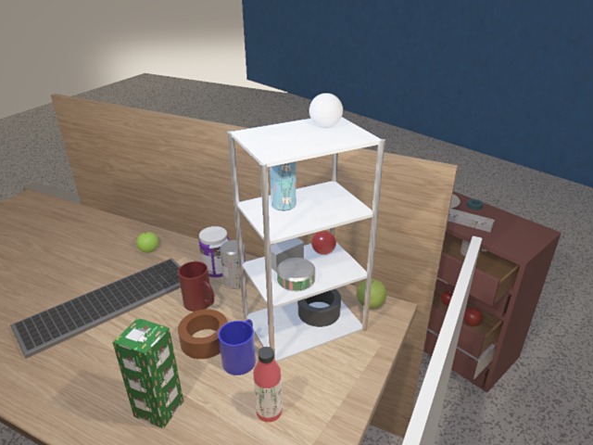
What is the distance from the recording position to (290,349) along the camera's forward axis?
109.1 centimetres

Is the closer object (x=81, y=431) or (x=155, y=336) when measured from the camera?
(x=155, y=336)

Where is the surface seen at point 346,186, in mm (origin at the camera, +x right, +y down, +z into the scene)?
(151, -107, 1407)

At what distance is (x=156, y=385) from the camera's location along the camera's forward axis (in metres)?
0.870

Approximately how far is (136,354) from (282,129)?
19.88 inches

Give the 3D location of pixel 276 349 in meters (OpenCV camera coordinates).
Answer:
(-0.046, 0.293, 1.094)

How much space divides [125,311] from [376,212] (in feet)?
2.269

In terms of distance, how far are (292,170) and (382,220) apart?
0.536 m

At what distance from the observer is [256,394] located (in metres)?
0.911

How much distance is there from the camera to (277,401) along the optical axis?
91.6 centimetres

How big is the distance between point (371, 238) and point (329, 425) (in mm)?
387

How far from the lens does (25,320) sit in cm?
116.8

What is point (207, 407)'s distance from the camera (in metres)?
0.968

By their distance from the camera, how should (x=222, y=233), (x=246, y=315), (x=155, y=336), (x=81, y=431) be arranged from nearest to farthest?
(x=155, y=336) < (x=81, y=431) < (x=246, y=315) < (x=222, y=233)

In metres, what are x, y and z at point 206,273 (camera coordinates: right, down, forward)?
(-0.226, 0.128, 1.182)

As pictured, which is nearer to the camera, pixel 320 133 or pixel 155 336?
pixel 155 336

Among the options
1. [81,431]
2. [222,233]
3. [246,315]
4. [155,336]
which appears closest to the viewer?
[155,336]

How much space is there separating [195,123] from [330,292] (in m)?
0.746

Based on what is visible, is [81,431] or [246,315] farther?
[246,315]

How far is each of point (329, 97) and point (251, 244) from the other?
87.6 cm

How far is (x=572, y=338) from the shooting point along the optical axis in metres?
2.268

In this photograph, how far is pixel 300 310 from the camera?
1.161 m

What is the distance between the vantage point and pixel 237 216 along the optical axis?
1036 millimetres
